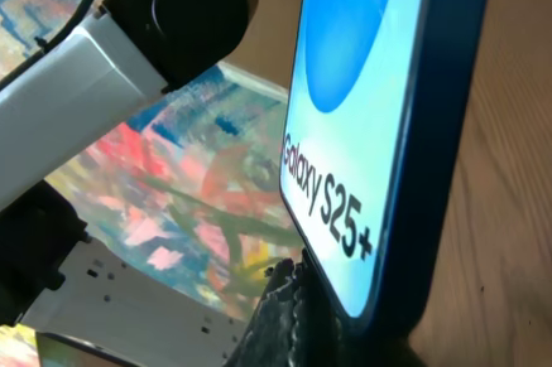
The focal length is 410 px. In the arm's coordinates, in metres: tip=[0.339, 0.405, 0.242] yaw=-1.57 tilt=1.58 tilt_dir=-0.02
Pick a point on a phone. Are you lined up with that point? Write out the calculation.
Phone: pixel (372, 77)
Spot straight below the gripper: below the picture
Gap right in the picture ≈ 0.052 m
Gap up in the picture ≈ -0.014 m (measured parallel to the ground, though from here the point appears above the landing spot)
Picture right, in the arm's axes = (cos(yaw), sin(yaw)) = (cos(-1.57), sin(-1.57)) = (0.001, -1.000)
Picture up, in the arm's axes = (-sin(yaw), cos(yaw)) = (1.000, 0.001)
Move = gap right · picture right + gap up · picture up = 0.052 · (0.001, -1.000) + (-0.014) · (1.000, 0.001) = (-0.014, -0.052) m
Target = tip + move = (0.339, 0.405) + (-0.014, -0.052) = (0.325, 0.353) m
Length of the move = √((-0.014)² + (-0.052)²) = 0.054 m
Lined up (within 0.02 m)? 0.054 ≥ 0.02, so no
